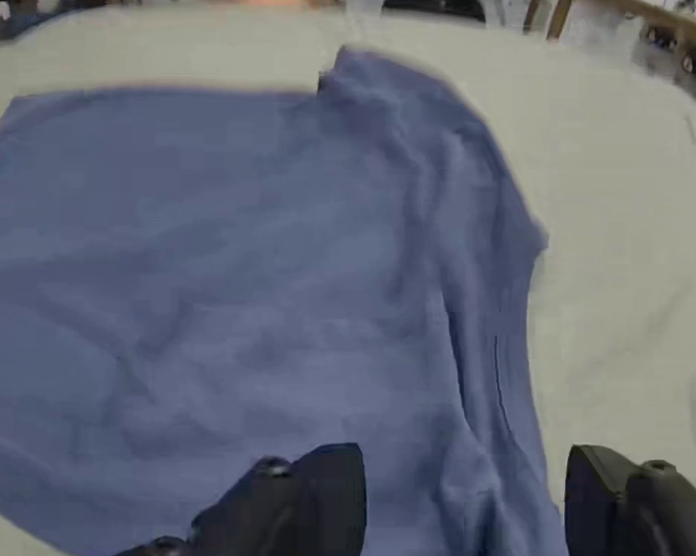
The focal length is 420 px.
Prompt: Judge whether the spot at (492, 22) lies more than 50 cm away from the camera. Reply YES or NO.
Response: YES

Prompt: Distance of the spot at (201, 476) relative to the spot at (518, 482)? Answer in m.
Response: approx. 0.148 m

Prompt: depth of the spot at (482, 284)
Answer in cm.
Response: approx. 24.9 cm

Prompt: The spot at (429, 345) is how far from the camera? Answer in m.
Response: approx. 0.229 m

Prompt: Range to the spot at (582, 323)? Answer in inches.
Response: approx. 9.5 in

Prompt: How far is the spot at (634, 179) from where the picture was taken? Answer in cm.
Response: approx. 37.1 cm

